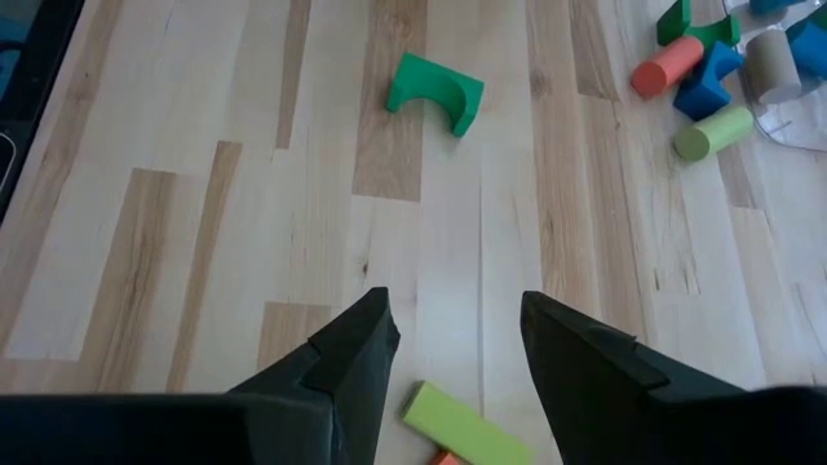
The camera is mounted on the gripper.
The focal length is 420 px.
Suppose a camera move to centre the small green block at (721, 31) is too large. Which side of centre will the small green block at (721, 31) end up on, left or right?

Left

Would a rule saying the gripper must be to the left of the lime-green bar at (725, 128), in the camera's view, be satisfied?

Yes

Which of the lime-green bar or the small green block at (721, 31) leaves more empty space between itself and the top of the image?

The lime-green bar

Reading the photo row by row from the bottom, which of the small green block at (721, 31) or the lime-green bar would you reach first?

The lime-green bar

